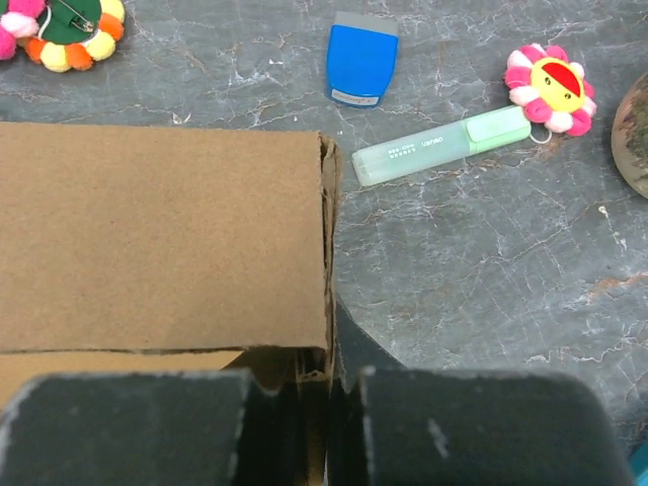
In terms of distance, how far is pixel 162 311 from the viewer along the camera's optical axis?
0.083 metres

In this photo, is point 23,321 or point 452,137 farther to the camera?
point 452,137

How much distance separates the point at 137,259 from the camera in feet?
0.288

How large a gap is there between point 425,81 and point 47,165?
0.771 ft

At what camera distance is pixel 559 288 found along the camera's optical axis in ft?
0.826

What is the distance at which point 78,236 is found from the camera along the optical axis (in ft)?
0.294

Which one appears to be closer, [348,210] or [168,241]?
[168,241]

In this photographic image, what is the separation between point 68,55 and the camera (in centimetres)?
23.8

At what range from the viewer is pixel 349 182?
251 millimetres

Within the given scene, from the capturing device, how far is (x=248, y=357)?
0.276 feet

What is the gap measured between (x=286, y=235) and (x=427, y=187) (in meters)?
0.185

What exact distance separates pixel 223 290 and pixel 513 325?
0.219m

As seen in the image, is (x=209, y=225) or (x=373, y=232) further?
(x=373, y=232)

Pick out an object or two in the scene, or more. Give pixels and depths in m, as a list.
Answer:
- blue eraser (361, 63): 0.242 m
- green highlighter (440, 147): 0.245 m

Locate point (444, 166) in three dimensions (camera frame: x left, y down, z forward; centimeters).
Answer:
(-8.0, -5.1, 25.8)

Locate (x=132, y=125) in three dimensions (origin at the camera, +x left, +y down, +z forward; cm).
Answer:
(12.0, -7.5, 24.8)

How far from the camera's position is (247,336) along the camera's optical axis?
0.081 meters

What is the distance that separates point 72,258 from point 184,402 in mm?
72
